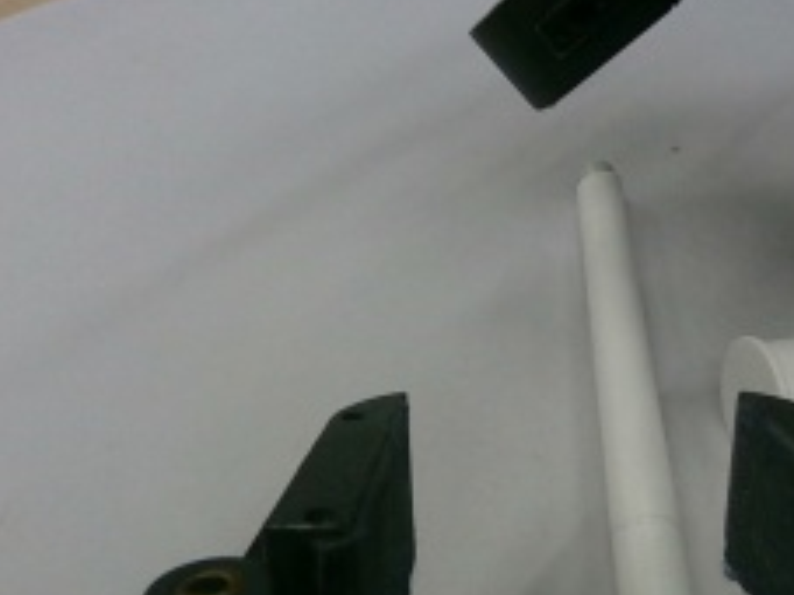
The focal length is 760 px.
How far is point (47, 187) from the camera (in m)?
0.236
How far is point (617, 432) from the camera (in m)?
0.157
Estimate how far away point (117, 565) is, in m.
0.148
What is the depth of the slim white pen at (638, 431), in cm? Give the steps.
True size ~ 1.2 cm
Endpoints: (603, 436), (662, 429)
Apparent size = sqrt((662 - 603)**2 + (436 - 429)**2) = 59 px
Distance = focal length * true size / apparent size = 760 * 1.2 / 59 = 15.5 cm
